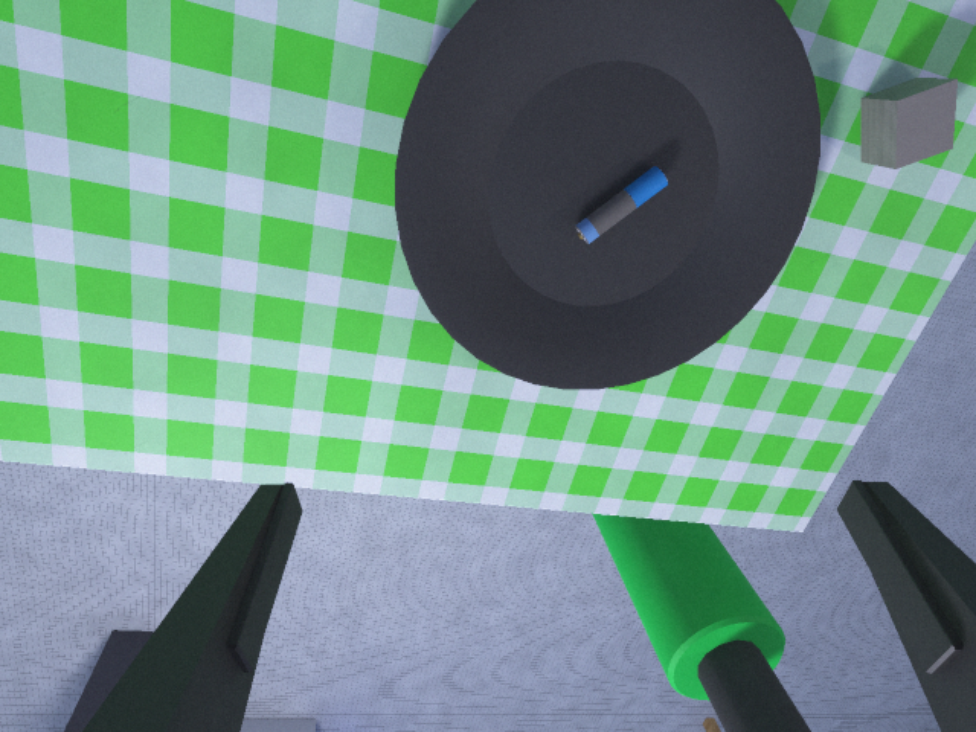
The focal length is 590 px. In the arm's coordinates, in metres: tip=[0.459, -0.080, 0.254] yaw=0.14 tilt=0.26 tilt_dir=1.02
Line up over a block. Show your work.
Block: at (908, 122)
Where the gripper would land: (463, 247)
Error right in the picture ≈ 0.197 m
Error up in the picture ≈ 0.047 m
Picture right, in the arm's axes = (cos(yaw), sin(yaw)) = (cos(0.14), sin(0.14)) = (0.990, 0.140)
Picture up, in the arm's axes = (-sin(yaw), cos(yaw)) = (-0.140, 0.990)
Move = error right · picture right + error up · picture up = 0.197 · (0.990, 0.140) + 0.047 · (-0.140, 0.990) = (0.188, 0.074) m
New position = tip + move = (0.459, -0.080) + (0.188, 0.074) = (0.647, -0.006) m
Length of the move = √(0.188² + 0.074²) = 0.202 m
Already lined up (within 0.02 m)? 0.202 ≥ 0.02, so no
